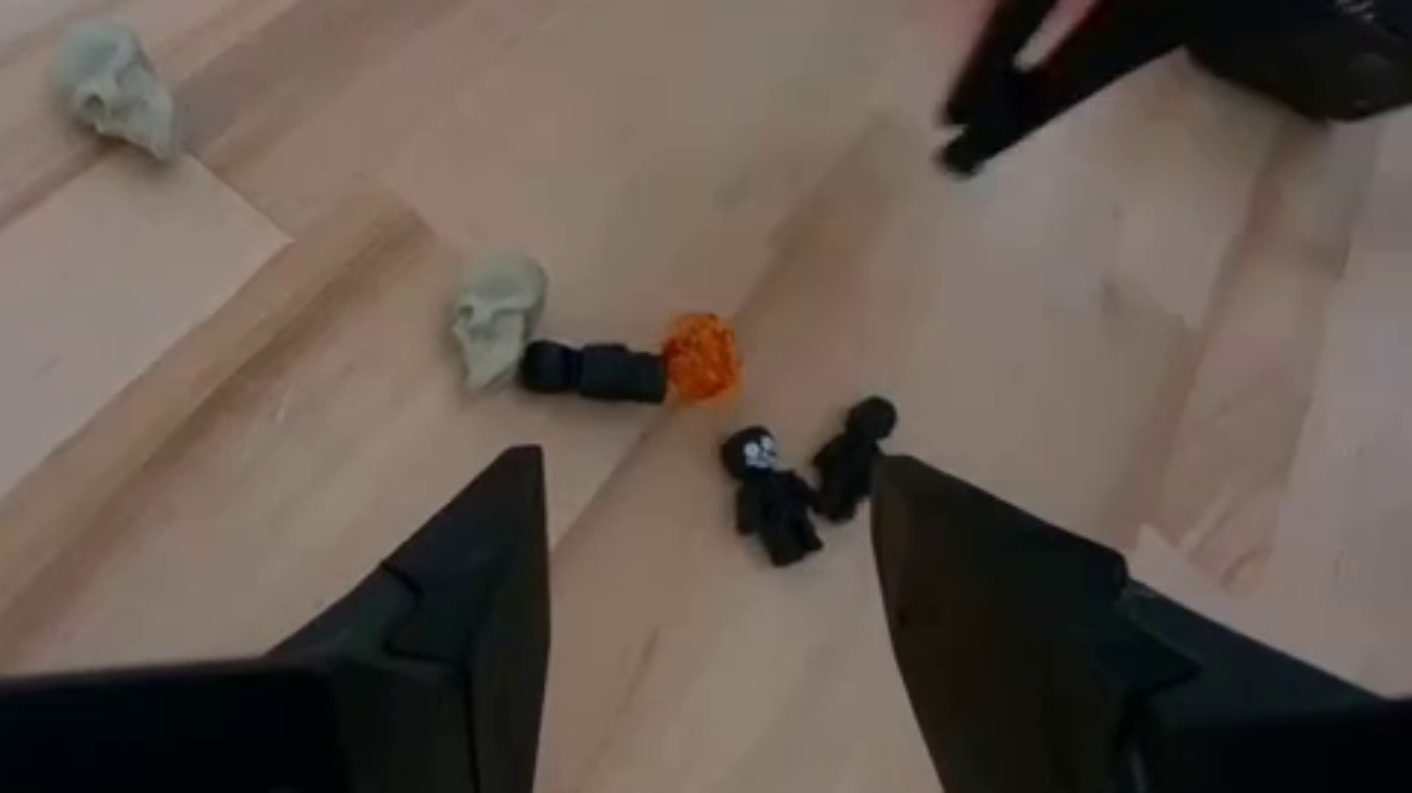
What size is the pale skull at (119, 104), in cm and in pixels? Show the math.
Physical span: about 3.0 cm
Opposite edges: (74, 28), (148, 153)
Span in pixels = sqrt((148 - 74)^2 + (153 - 28)^2) = 145 px
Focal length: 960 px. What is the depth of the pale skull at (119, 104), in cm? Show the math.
Depth = focal length * physical span / span in pixels = 960 * 3.0 / 145 = 19.9 cm
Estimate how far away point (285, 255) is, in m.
0.223
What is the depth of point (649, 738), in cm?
21.5
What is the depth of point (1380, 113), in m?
0.394
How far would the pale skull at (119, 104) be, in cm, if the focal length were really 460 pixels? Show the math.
Depth = focal length * physical span / span in pixels = 460 * 3.0 / 145 = 9.5 cm
